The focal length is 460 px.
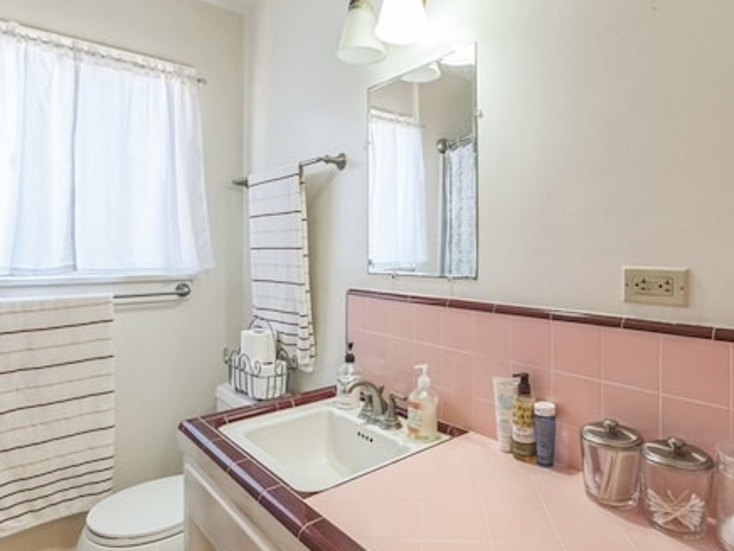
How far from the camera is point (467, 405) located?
1.22 metres

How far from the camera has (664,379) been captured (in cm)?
87

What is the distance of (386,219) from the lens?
58.7 inches

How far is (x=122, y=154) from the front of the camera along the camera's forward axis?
193 cm

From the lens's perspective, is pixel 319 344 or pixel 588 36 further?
pixel 319 344

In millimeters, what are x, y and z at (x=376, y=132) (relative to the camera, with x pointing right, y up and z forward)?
(34, 481, 1512)

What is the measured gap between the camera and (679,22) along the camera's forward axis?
831 mm

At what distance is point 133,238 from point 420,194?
1.29 meters

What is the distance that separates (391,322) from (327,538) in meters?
0.75

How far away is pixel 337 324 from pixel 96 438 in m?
1.08

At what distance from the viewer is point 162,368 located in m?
2.11

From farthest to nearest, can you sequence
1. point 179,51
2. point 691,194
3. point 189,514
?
1. point 179,51
2. point 189,514
3. point 691,194

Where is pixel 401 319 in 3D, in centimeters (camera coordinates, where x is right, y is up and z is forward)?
(11, -13, 141)

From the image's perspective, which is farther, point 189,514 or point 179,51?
point 179,51

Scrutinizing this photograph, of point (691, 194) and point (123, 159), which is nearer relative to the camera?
point (691, 194)

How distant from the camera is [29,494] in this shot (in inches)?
69.3

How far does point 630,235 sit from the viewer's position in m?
0.91

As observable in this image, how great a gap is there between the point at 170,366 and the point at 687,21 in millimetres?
2175

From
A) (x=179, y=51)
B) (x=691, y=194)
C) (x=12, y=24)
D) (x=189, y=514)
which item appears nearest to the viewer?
(x=691, y=194)

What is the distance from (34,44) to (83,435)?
1.50 metres

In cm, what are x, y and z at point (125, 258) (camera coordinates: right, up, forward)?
(-100, 7, 194)

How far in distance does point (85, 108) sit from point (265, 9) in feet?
3.02

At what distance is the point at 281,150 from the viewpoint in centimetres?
200
